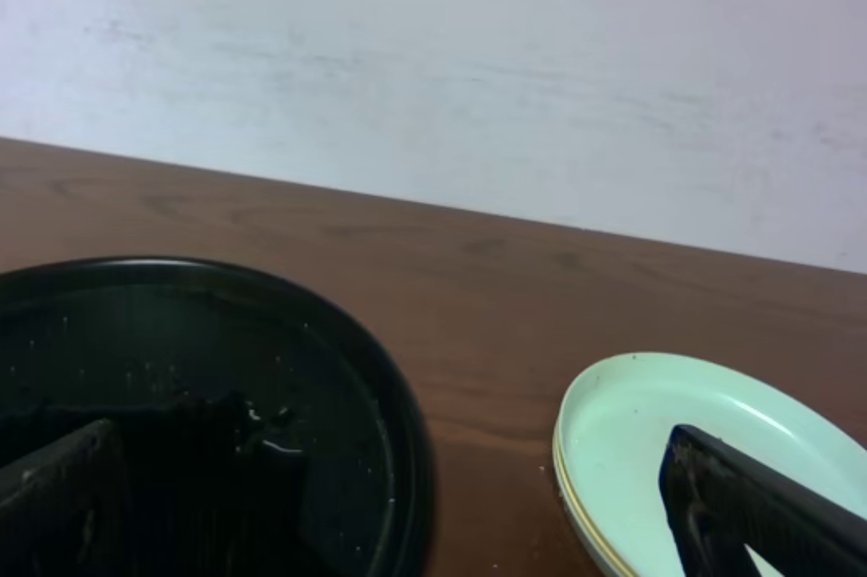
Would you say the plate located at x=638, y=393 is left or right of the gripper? Pretty sure it's right.
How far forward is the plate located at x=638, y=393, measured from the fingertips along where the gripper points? 21 centimetres forward.
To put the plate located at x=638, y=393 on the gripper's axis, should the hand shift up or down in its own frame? Go down.
